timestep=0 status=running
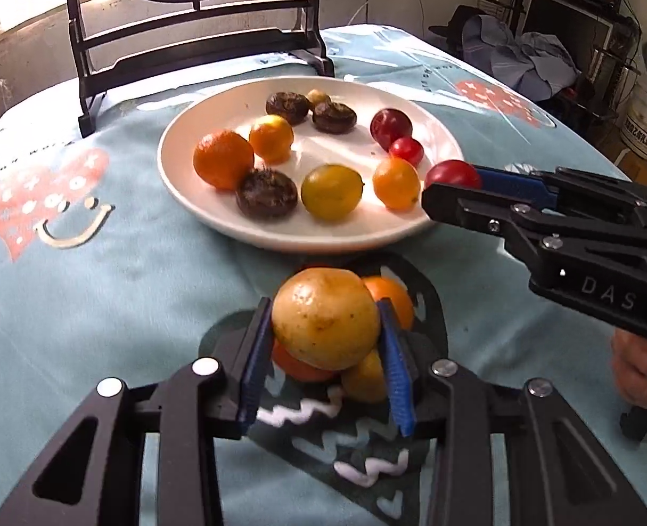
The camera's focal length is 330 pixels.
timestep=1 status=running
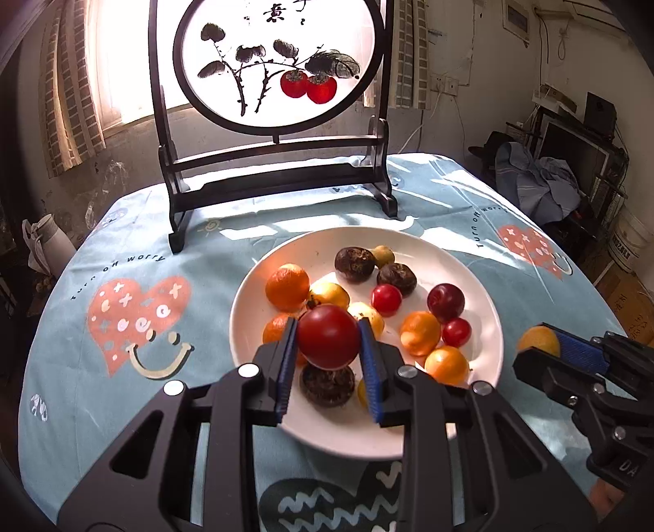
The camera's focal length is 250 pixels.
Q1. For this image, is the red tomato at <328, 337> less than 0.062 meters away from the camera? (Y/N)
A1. N

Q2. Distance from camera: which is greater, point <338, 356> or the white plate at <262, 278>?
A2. The more distant is the white plate at <262, 278>.

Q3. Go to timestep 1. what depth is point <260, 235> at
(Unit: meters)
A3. That's 0.330 meters.

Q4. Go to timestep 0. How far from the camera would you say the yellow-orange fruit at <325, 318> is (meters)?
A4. About 0.097 meters.

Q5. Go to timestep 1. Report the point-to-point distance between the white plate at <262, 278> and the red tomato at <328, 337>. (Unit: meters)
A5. It comes to 0.159 meters.

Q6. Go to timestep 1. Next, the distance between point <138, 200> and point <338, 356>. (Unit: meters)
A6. Close to 0.570 meters.

